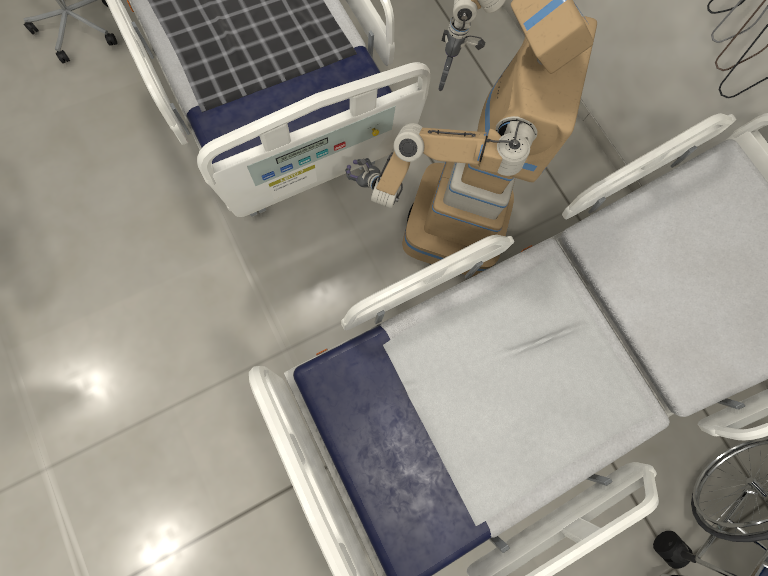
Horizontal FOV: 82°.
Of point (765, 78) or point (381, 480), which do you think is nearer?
point (381, 480)

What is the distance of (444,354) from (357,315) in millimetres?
402

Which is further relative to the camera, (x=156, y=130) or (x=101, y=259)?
(x=156, y=130)

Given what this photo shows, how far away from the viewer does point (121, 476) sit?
2041 millimetres

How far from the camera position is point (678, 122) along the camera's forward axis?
7.168ft

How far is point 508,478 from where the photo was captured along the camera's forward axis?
5.154ft

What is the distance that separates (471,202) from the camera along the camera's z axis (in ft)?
6.23

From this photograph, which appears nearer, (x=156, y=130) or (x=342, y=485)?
(x=342, y=485)

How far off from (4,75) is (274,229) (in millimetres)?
1803

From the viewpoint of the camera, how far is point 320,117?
186.5cm

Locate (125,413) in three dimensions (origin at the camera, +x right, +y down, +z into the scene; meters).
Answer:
(-1.237, 0.601, 2.110)

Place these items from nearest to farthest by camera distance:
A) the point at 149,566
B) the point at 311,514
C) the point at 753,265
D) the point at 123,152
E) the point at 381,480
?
1. the point at 311,514
2. the point at 381,480
3. the point at 753,265
4. the point at 149,566
5. the point at 123,152

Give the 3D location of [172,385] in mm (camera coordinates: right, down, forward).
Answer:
(-1035, 477, 2158)

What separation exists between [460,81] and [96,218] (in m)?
2.23

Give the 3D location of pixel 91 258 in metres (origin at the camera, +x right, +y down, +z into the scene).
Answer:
(-1.516, -0.153, 2.285)

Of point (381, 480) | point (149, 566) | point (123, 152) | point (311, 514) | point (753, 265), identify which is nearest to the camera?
point (311, 514)

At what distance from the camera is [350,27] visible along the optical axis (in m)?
1.99

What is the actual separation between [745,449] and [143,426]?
2.93m

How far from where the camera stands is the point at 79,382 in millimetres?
2129

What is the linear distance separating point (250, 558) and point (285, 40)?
7.620 feet

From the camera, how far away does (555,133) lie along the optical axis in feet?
4.11

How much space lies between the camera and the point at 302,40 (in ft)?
6.39

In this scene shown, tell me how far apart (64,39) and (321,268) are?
2.07m
